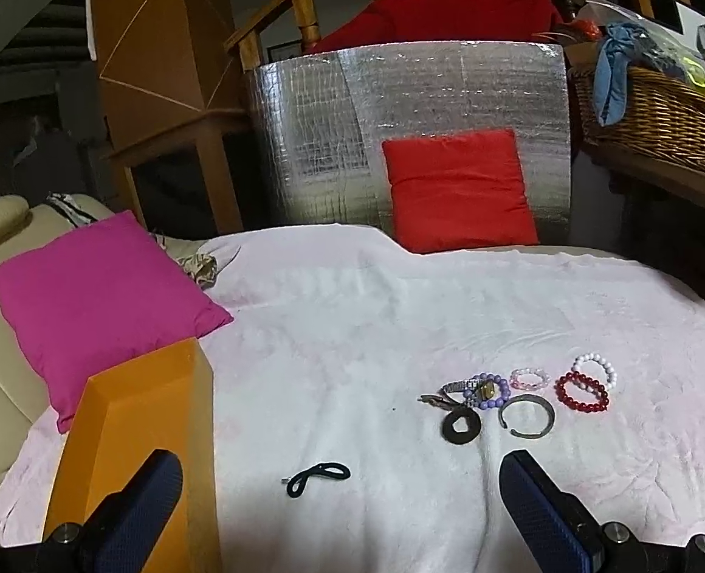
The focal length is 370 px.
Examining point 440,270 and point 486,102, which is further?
point 486,102

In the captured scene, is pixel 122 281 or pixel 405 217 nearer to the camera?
pixel 122 281

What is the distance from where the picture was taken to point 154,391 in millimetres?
508

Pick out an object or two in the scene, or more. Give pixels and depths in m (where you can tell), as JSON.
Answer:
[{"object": "red cushion", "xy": [460, 190], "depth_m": 0.944}, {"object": "orange box", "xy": [146, 415], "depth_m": 0.470}, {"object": "black ring", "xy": [462, 427]}, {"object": "watch", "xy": [485, 394], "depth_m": 0.398}, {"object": "silver bangle", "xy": [527, 416]}, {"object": "red bead bracelet", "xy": [582, 392]}]

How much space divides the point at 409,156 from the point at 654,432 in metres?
0.917

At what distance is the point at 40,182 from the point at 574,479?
466.6 cm

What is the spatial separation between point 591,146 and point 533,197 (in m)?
0.270

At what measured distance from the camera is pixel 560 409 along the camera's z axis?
13.91 inches

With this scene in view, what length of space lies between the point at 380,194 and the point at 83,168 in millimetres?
4093

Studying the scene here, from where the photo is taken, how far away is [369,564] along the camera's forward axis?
0.254m

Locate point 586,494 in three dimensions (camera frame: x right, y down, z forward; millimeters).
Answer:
(223, 181, 258)

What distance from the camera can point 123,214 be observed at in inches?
29.22

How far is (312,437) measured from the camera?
393 millimetres

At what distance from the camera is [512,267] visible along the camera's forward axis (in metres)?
0.666

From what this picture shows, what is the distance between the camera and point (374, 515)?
0.296 metres

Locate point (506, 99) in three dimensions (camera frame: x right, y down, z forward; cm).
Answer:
(45.6, -57.6, 95.5)

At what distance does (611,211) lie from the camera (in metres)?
1.039

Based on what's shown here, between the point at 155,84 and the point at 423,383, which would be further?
the point at 155,84
